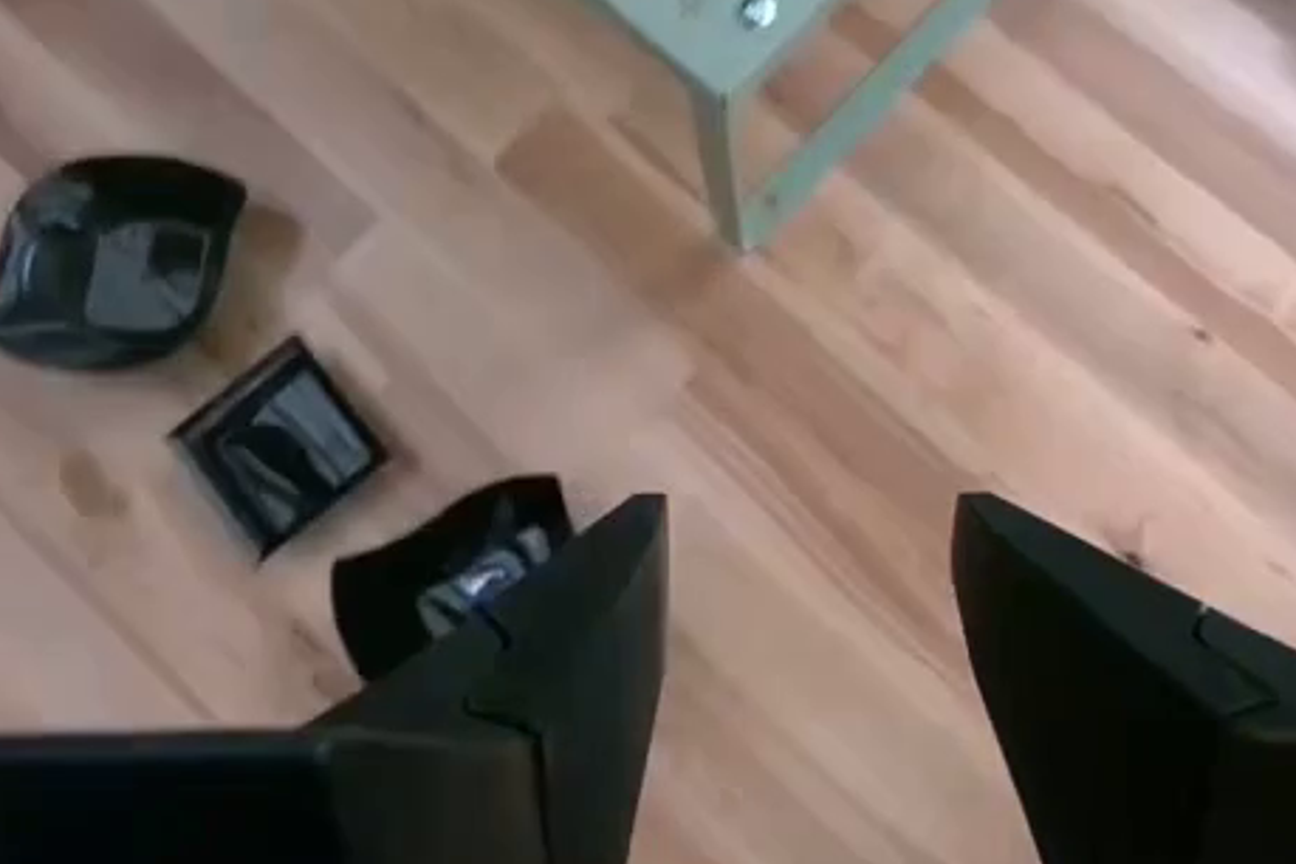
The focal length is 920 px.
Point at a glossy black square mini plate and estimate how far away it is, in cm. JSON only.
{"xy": [278, 441], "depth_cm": 34.2}
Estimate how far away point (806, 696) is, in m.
0.331
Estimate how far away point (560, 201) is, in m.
0.366
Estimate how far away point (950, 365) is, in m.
0.350
